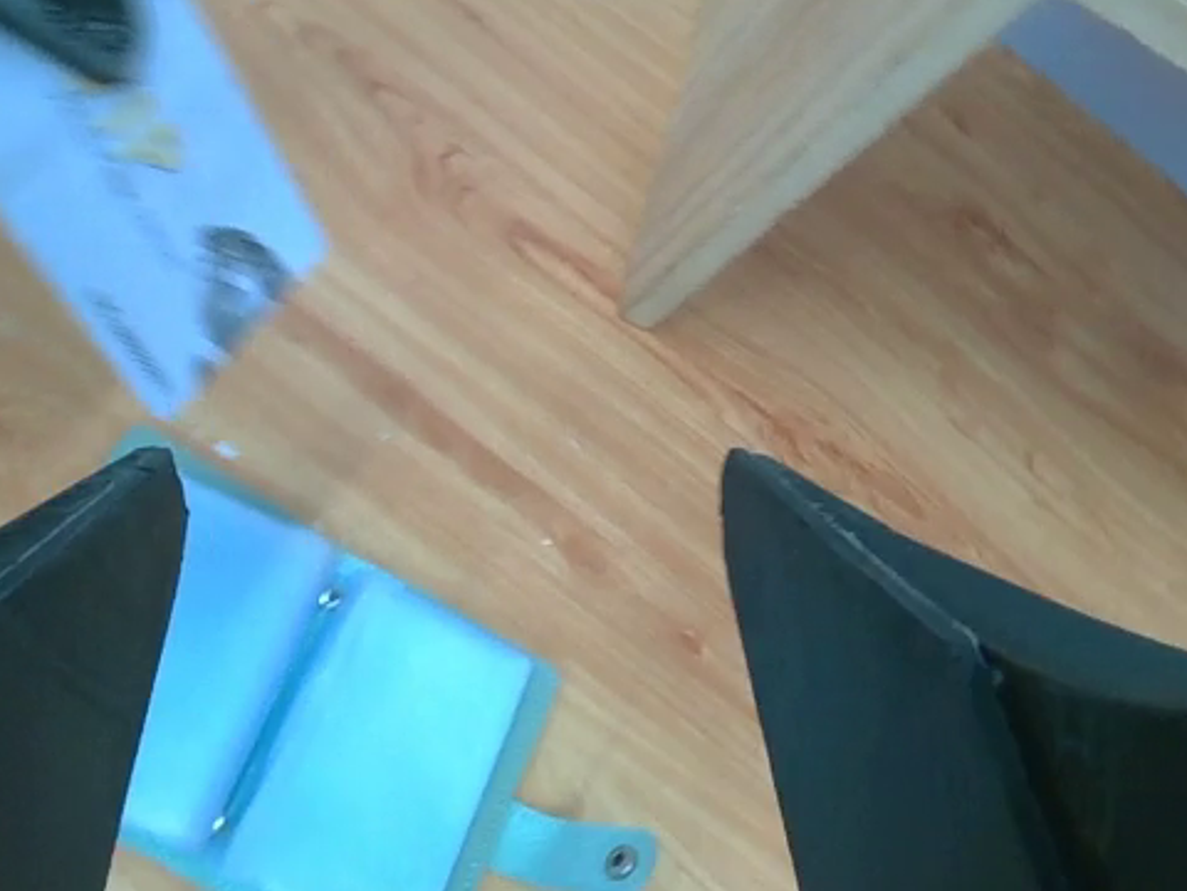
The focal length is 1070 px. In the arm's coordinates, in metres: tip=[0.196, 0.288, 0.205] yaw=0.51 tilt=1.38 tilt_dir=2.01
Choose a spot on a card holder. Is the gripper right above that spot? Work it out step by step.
Card holder: pixel (347, 721)
Going straight down, the gripper lands at: (234, 701)
Offset right in the image ≈ 0.034 m
Offset up in the image ≈ -0.003 m
Image right, in the arm's axes = (cos(yaw), sin(yaw)) = (cos(0.51), sin(0.51)) = (0.873, 0.488)
Image up, in the arm's axes = (-sin(yaw), cos(yaw)) = (-0.488, 0.873)
Move = offset right · image right + offset up · image up = 0.034 · (0.873, 0.488) + (-0.003) · (-0.488, 0.873) = (0.031, 0.014) m
New position = tip + move = (0.196, 0.288) + (0.031, 0.014) = (0.227, 0.302) m
Distance to move = √(0.031² + 0.014²) = 0.034 m
Lined up (within 0.02 m)? 0.034 ≥ 0.02, so no
